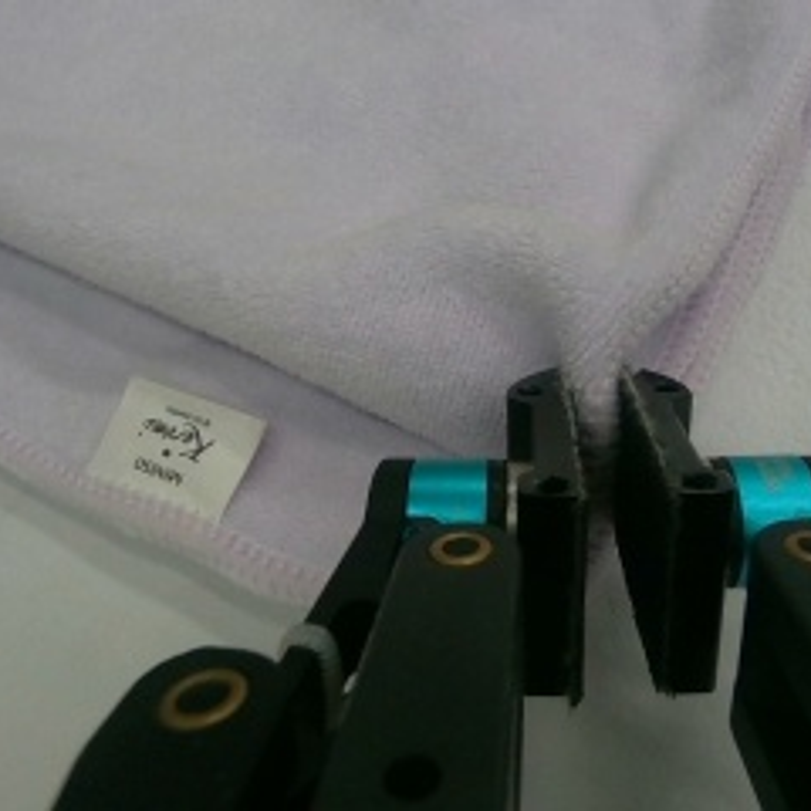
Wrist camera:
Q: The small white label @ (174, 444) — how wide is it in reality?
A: 0.8 inches
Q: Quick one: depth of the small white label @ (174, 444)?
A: 5.2 inches
